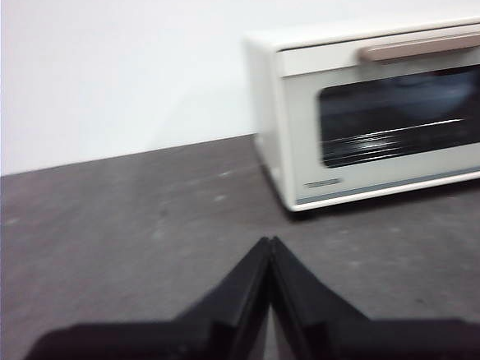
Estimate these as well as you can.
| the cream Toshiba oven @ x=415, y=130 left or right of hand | right |
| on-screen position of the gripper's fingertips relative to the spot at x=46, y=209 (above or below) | below |
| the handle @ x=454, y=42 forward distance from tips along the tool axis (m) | 0.264 |
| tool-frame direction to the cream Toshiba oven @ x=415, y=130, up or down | down |
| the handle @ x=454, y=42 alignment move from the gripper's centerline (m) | right 0.170, up 0.064 |
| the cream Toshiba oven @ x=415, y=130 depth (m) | 0.409 |
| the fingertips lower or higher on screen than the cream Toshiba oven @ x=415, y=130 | lower |
